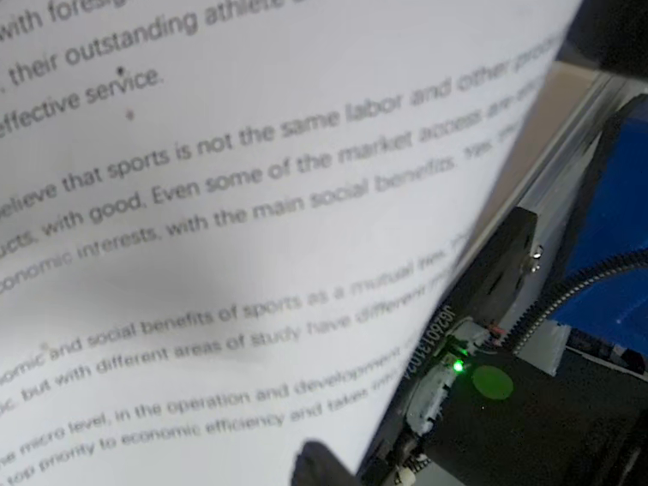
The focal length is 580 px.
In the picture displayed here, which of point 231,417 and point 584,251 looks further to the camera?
point 584,251

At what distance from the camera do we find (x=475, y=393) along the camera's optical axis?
312 millimetres

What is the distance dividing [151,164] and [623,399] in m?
0.272

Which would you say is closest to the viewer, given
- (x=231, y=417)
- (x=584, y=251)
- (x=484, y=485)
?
(x=231, y=417)

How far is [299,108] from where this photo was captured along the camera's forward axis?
9.2 cm

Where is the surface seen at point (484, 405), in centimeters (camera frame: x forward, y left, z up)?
(30.9, -6.2, -6.4)

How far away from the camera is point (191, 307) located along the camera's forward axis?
4.44 inches

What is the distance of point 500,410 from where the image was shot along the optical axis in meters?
0.308

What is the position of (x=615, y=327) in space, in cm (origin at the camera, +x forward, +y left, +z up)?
(50.5, -18.1, -4.7)

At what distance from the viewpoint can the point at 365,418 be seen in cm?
15.6

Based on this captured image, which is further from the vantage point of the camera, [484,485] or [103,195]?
[484,485]

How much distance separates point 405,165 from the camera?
0.105 m

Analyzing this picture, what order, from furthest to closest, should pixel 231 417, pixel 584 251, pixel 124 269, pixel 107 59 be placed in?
pixel 584 251
pixel 231 417
pixel 124 269
pixel 107 59

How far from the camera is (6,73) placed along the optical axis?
6.4 cm

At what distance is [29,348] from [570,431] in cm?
25.6

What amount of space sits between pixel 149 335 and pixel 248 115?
0.159 ft

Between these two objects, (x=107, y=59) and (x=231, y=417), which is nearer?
(x=107, y=59)

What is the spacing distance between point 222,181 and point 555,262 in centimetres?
42.9

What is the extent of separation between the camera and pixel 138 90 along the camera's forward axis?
7.8cm

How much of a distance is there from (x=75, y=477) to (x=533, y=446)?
0.736ft

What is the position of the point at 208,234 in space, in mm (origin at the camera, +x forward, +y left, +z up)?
(102, 20, 1)

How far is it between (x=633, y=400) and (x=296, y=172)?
25.1 cm

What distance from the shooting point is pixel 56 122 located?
2.89 inches
